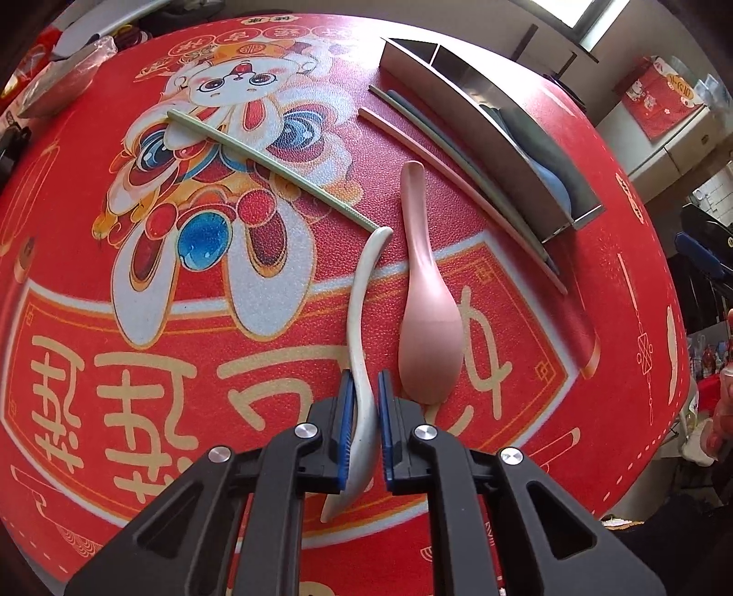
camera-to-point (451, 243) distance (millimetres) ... 174
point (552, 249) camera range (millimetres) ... 199
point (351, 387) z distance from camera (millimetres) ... 108
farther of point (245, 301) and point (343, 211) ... point (343, 211)
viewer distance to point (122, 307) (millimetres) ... 118
